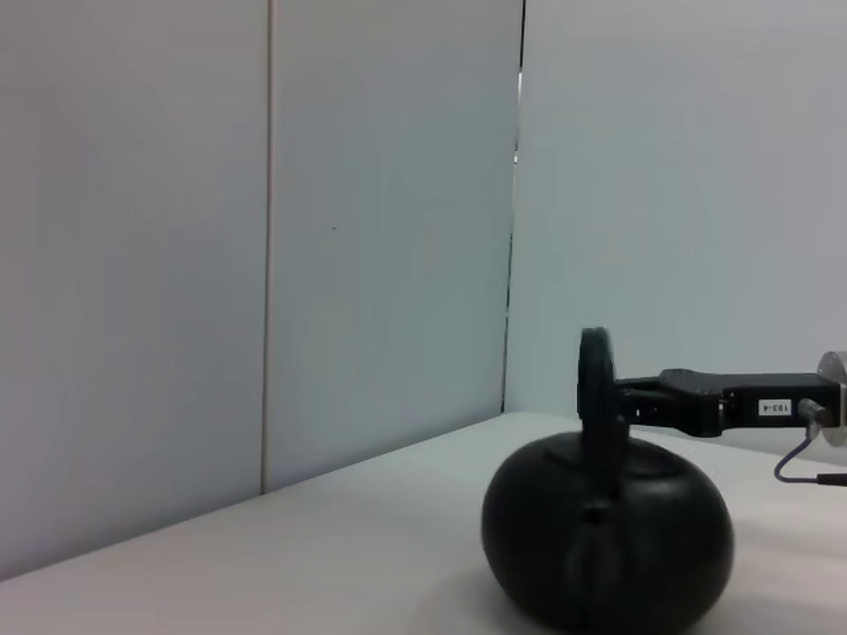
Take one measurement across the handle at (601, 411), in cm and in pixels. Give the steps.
Physical size ~ 1.9 cm
Opposite edges: (580, 414), (619, 410)
Size in pixels = sqrt((619 - 580)**2 + (414 - 410)**2) = 39 px
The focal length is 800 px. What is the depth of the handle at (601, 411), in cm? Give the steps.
Distance = focal length * physical size / size in pixels = 800 * 1.9 / 39 = 39.0 cm
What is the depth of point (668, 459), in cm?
42.2
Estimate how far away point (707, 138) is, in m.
0.823
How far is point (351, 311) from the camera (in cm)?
71.0
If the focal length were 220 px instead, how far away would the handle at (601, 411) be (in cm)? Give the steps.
Distance = focal length * physical size / size in pixels = 220 * 1.9 / 39 = 10.7 cm
